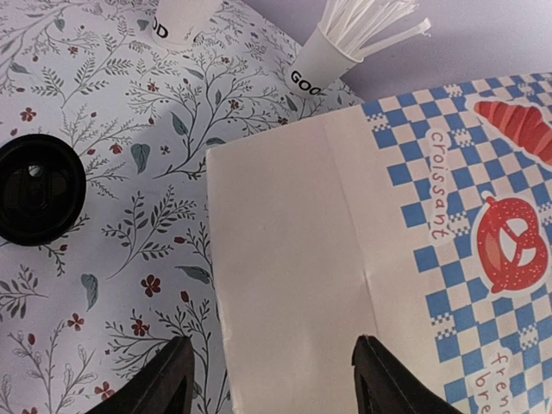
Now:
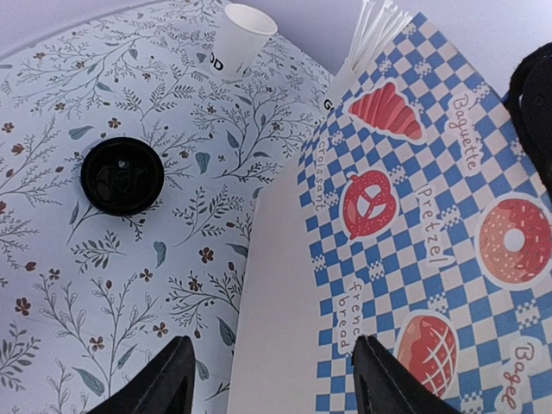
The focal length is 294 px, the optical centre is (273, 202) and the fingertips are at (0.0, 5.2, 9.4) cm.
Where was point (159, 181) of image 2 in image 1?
[81, 191]
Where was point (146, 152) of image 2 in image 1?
[62, 152]
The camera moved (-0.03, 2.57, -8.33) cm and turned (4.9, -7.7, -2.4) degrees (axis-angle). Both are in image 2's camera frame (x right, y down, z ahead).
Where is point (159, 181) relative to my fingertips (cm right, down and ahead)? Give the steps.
Same point in image 1: (81, 191)
Lens distortion: large, but it has little effect on this depth
Corrected for the turn = (81, 191) rotated by (-4.9, 7.7, 2.4) degrees = (133, 209)
Disparity in y = 209 - 181 = 28 px
Pixels from centre = 209 - 202 = 7 px
Depth = (focal length * move down - pixels from centre * move ahead) / disparity = (294 * 2.57 - 7 * (-8.33)) / 28 = (755.58 - (-58.31)) / 28 = 813.89 / 28 = 29.1 cm
Right of the camera: about -11.8 cm
Down from the camera: about -2.2 cm
Offset = (right, down, depth) - fingertips = (-11.8, -2.2, 29.1) - (0.0, 5.2, 9.4) = (-11.8, -7.4, 19.7) cm
Between the fingers? no
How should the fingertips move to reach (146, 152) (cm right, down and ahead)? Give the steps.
Same point in image 1: (62, 152)
Lens distortion: too large to triangulate
Depth by eye: about 29.6 cm
Right of the camera: about -13.8 cm
Down from the camera: about -5.5 cm
Offset = (right, down, depth) - fingertips = (-13.8, -5.5, 29.6) - (0.0, 5.2, 9.4) = (-13.8, -10.7, 20.2) cm
Between the fingers? no
